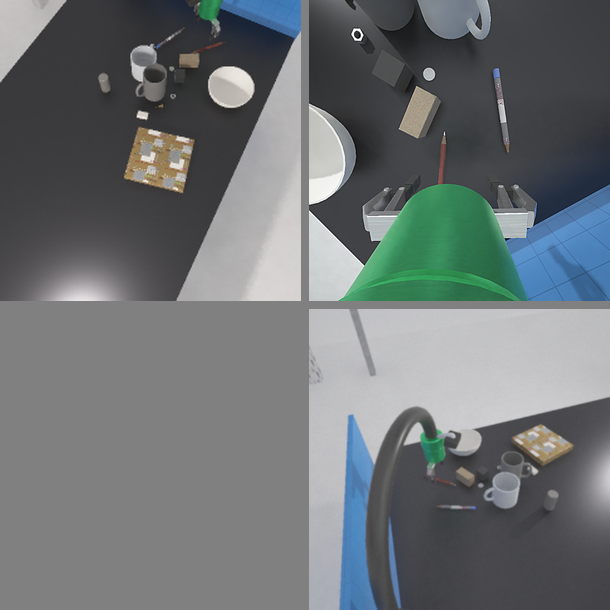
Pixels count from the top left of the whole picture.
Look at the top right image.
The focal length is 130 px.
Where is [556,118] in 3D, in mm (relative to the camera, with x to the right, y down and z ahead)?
(168, -56, 230)

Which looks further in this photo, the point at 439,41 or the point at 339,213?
the point at 339,213

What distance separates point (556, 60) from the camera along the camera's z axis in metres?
0.21

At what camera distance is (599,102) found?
22.4cm

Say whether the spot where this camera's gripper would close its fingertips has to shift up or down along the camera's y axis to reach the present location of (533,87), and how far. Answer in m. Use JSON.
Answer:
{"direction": "up", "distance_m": 0.141}

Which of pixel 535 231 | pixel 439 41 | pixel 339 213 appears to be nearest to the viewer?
pixel 439 41

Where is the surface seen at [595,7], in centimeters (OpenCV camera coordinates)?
(20.2, -21.4, 19.9)

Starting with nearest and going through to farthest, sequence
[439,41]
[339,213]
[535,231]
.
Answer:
[439,41]
[339,213]
[535,231]

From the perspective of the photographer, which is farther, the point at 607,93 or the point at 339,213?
the point at 339,213

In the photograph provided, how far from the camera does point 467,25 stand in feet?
0.61

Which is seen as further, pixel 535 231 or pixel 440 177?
pixel 535 231

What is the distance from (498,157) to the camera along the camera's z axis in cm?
24.5

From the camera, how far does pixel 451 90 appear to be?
0.22 meters

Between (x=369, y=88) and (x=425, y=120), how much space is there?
12.3 centimetres

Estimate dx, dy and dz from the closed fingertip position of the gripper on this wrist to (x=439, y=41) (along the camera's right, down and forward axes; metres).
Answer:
(-0.023, -0.209, 0.038)

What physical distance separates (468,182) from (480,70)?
0.649 feet

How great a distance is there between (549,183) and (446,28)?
0.31m

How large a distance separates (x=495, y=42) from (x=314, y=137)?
34.9cm

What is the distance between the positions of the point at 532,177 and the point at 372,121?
310mm

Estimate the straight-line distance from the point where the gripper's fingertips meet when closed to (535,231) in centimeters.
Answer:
28.9

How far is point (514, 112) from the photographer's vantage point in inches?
9.03

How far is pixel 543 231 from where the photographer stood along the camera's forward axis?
0.31 meters

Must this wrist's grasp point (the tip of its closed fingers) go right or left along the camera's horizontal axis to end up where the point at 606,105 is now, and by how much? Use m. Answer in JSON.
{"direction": "right", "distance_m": 0.257}

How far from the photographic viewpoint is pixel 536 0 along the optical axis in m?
0.20

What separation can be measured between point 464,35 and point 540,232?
427 mm

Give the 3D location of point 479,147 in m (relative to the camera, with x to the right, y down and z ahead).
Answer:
(0.037, -0.005, 0.242)

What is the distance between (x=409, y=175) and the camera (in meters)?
0.25
